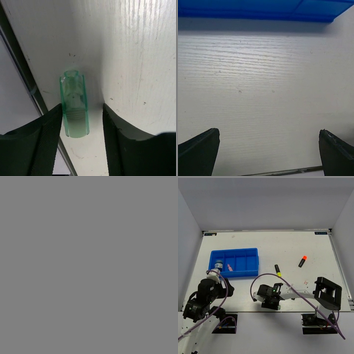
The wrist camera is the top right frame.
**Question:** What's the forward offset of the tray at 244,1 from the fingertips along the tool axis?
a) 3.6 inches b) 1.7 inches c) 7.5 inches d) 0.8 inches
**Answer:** c

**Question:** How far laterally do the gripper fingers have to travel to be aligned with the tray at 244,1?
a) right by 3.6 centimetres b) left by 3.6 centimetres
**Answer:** b

